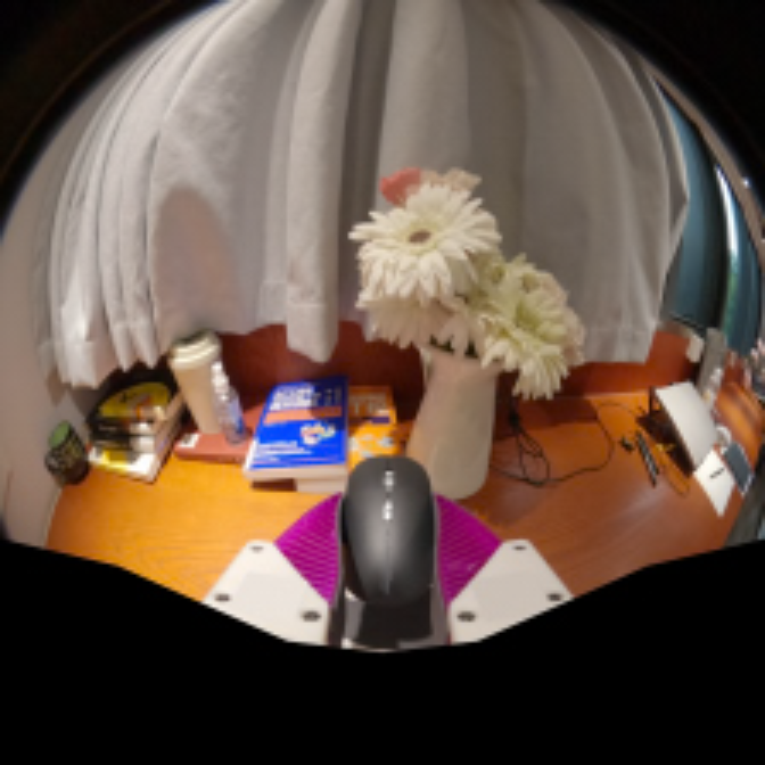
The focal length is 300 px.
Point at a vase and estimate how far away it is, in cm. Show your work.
Location: (452, 432)
Edges: (418, 420), (489, 430)
Apparent size = √((489 - 418)² + (430 - 420)²) = 72 px
True size ≈ 9.0 cm
Distance from the camera = focal length · true size / apparent size = 300 · 9.0 / 72 = 37.5 cm
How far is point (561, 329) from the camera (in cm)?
22.0
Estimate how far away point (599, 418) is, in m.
0.542
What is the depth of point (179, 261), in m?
0.292
